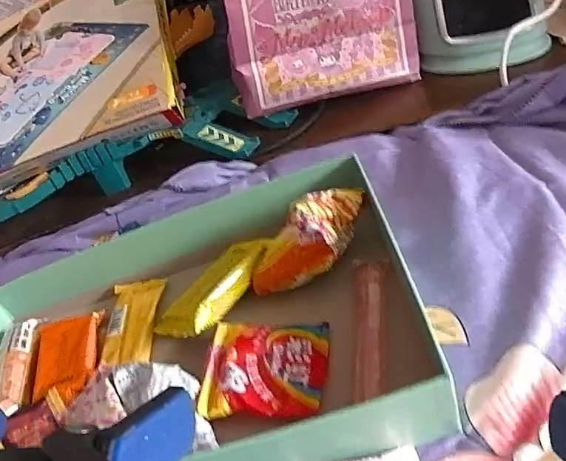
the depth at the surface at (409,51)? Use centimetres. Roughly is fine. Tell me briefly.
The surface at (409,51) sits about 62 centimetres away.
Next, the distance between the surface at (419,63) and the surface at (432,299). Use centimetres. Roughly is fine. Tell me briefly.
I get 37 centimetres.
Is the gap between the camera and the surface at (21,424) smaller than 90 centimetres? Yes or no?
yes
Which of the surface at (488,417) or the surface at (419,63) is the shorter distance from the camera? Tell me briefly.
Closer: the surface at (488,417)
